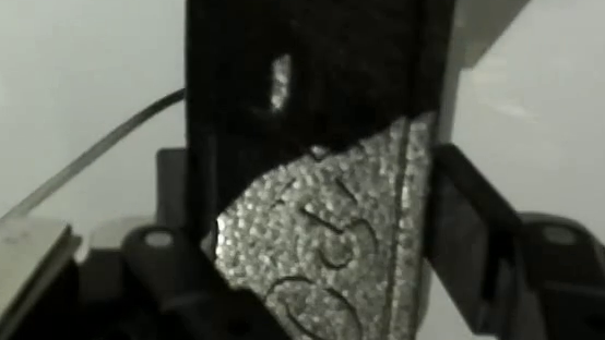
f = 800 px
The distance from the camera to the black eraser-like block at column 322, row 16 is 151mm.
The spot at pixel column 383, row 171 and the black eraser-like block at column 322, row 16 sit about 32mm from each other.
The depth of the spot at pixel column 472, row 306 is 148mm.
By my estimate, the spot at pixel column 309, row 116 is 156mm from the camera.
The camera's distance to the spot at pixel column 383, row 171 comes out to 159mm.
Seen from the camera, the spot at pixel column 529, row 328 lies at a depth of 114mm.
